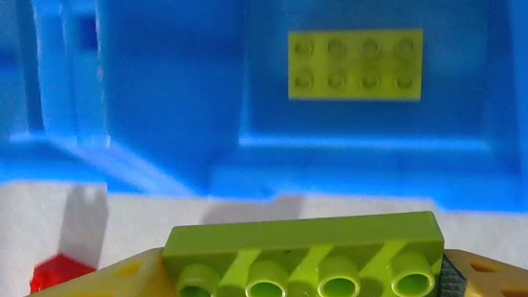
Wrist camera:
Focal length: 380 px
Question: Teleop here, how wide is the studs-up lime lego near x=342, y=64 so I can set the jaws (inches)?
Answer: approximately 1.3 in

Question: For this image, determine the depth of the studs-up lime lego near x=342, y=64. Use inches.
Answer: approximately 7.1 in

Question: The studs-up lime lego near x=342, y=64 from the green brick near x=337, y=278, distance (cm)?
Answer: approximately 11.6 cm

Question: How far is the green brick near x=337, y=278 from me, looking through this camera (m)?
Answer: approximately 0.085 m

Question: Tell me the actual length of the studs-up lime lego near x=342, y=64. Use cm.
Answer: approximately 6.2 cm

